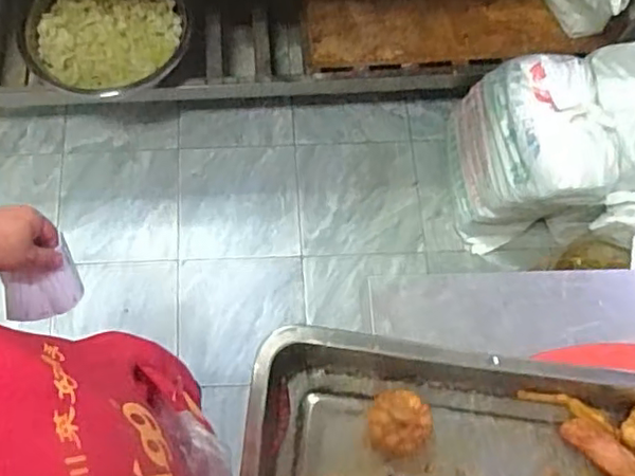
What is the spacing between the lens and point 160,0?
4.756 ft

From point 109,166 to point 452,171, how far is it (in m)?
0.851

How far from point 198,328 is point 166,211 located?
12.24 inches

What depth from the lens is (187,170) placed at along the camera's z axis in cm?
161.4

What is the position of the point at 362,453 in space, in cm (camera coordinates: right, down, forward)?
(3.5, 17.7, 54.8)

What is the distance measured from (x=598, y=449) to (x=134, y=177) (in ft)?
4.226

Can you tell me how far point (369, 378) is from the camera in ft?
1.849

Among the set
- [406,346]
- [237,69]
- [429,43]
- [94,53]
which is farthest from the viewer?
[237,69]

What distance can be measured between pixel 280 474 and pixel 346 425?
0.067m

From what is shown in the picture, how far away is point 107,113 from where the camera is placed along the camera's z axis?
1.617 m

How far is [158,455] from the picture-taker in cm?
42.7

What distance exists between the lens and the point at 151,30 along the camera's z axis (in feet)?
4.563

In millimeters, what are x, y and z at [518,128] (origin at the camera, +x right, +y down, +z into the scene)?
(387, -216, 1317)

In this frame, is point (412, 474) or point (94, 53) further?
point (94, 53)

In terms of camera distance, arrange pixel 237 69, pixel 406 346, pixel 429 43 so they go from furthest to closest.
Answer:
pixel 237 69 > pixel 429 43 > pixel 406 346

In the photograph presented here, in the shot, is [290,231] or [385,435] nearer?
[385,435]

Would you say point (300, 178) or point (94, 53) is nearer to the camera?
point (94, 53)

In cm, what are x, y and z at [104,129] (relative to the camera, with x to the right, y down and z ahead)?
(-54.8, -27.9, 160.4)

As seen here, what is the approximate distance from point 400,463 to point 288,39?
1454 millimetres

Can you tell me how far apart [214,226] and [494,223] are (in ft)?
2.179

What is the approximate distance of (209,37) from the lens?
1.406 meters

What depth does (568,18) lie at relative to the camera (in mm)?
1516

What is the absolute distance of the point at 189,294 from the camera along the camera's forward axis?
1504mm
